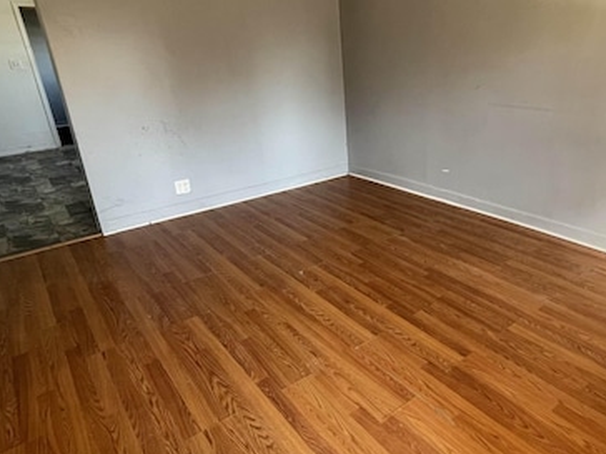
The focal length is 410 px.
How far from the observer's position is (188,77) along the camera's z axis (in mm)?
3550

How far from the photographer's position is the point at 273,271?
8.86ft

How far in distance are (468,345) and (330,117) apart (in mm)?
3059

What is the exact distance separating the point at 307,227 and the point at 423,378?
1817 millimetres

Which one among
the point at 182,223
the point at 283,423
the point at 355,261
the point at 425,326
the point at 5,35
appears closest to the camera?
the point at 283,423

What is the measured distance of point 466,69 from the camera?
2.98 metres

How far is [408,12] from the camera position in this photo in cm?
331

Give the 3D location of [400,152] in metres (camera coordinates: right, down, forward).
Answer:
(0.96, -0.72, 3.83)

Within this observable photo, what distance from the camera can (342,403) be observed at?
165cm

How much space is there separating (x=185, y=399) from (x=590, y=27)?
2.91 m

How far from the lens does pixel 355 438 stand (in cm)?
149

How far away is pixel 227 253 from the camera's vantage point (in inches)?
119

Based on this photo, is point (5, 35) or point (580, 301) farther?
point (5, 35)

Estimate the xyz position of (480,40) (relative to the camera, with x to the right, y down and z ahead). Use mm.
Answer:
(1303, -1353, 2827)

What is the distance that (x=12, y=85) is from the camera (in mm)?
6536

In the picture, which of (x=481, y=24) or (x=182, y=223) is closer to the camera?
(x=481, y=24)

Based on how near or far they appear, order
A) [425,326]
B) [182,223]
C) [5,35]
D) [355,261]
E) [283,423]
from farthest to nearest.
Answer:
[5,35], [182,223], [355,261], [425,326], [283,423]

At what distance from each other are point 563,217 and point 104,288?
304 cm

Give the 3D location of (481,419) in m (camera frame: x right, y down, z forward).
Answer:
(0.68, 0.72, 1.47)

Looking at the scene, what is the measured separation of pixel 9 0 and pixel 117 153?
4.66 m

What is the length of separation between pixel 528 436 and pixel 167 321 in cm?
179

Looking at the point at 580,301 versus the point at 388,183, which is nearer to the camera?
the point at 580,301

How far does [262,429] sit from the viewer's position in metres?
1.58
